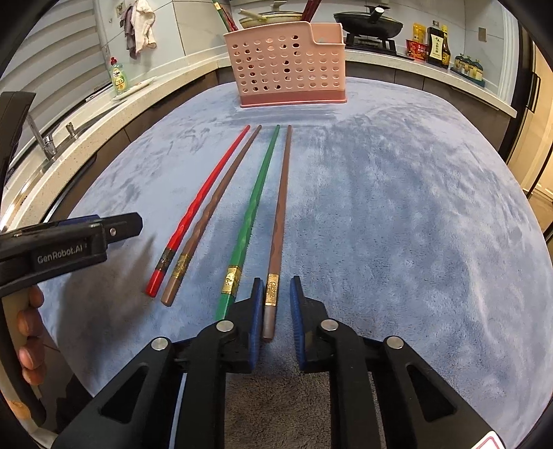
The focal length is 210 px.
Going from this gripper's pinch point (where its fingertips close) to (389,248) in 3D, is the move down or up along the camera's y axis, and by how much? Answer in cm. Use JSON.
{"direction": "up", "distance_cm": 2.6}

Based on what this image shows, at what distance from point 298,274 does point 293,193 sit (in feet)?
0.24

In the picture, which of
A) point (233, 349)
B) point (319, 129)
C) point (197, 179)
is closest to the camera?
point (233, 349)

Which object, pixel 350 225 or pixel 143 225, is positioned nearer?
pixel 350 225

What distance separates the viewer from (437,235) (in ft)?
0.42

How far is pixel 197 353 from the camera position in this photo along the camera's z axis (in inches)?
2.40

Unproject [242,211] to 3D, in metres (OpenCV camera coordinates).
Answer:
(-0.028, -0.016, 0.168)

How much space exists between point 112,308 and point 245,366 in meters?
0.14

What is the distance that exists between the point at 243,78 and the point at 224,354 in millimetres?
369

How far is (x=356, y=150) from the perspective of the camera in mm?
200

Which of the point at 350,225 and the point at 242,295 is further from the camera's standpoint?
the point at 350,225

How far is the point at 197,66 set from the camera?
0.54m

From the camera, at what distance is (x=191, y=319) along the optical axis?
0.389 feet

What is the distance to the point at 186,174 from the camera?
0.22 meters

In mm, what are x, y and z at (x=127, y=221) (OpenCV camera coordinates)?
(-110, -8, 129)

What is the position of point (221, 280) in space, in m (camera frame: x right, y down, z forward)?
(-0.036, 0.031, 0.133)

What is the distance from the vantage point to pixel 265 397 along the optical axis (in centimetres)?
8.7

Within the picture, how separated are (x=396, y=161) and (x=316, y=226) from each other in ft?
0.39

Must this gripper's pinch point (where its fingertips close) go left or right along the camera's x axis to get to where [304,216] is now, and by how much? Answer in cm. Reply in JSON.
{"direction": "right", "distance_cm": 1.9}

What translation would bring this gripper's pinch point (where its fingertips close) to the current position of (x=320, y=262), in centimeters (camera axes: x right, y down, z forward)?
(2.6, -1.7, 0.3)

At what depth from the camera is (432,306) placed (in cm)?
10.0

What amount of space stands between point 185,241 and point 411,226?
0.17 meters

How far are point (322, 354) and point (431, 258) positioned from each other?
107mm

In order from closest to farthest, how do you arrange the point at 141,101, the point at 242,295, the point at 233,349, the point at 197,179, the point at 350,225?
the point at 233,349 < the point at 242,295 < the point at 350,225 < the point at 197,179 < the point at 141,101

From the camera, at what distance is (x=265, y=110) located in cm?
29.9

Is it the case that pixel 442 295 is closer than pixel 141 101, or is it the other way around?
pixel 442 295

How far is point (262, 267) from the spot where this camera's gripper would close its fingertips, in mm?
19
